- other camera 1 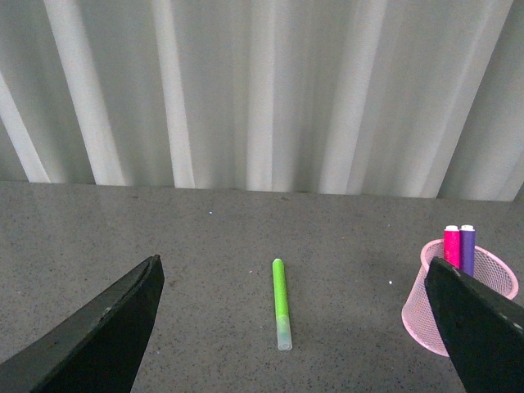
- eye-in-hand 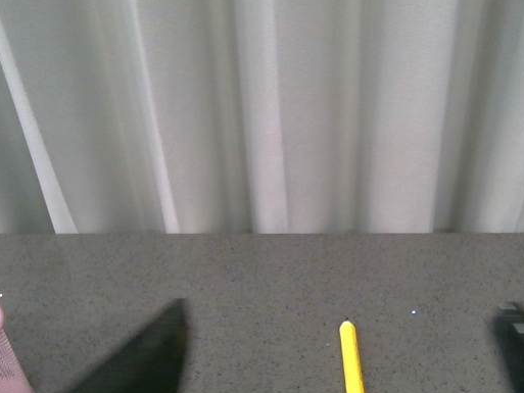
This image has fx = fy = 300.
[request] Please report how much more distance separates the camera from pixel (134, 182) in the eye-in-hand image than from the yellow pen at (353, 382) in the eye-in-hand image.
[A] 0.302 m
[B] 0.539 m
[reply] A
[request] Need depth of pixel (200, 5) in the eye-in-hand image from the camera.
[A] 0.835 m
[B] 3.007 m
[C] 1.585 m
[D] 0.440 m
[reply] D
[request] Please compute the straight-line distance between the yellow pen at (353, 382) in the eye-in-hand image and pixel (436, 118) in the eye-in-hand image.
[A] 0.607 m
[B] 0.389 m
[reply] B
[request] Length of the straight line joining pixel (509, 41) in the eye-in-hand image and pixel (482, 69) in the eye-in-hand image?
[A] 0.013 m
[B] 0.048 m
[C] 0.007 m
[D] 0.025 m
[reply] B
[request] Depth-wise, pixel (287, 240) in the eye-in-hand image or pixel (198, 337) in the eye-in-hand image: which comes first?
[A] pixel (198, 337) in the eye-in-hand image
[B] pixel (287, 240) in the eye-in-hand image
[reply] A
